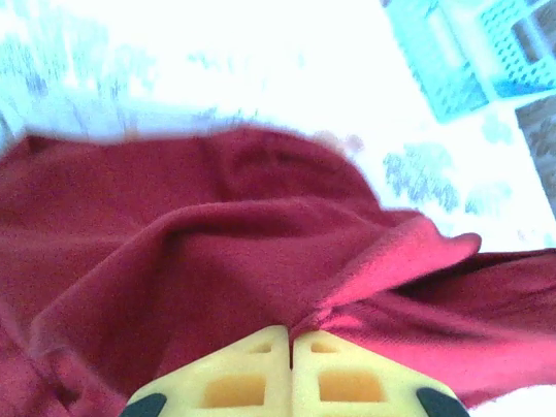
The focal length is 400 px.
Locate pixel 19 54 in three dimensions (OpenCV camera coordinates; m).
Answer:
(-0.175, -0.104, 0.268)

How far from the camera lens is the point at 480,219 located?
1.737ft

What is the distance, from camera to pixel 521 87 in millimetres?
686

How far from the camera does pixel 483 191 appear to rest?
558mm

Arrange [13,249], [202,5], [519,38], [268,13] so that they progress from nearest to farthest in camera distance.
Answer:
[13,249]
[202,5]
[268,13]
[519,38]

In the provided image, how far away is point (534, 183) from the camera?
663 millimetres

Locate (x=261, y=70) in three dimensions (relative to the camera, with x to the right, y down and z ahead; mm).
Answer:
(-16, -134, 389)

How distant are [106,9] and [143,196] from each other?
161 millimetres

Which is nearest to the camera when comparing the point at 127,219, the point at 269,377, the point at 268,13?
the point at 269,377

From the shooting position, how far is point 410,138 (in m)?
0.495

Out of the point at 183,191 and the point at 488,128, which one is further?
the point at 488,128

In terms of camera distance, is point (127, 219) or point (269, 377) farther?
point (127, 219)

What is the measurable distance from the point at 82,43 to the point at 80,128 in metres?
0.070

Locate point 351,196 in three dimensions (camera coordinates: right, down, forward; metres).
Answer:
(0.067, -0.011, 0.369)

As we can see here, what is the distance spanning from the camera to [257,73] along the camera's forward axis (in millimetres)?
384

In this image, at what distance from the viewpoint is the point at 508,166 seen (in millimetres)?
624

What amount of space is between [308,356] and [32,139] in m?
0.250

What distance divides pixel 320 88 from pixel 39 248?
312 mm

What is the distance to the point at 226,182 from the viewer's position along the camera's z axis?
12.16 inches

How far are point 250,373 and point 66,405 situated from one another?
187 mm

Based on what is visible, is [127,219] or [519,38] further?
[519,38]

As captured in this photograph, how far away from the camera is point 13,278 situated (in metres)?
0.208

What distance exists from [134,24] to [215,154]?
12.9 centimetres
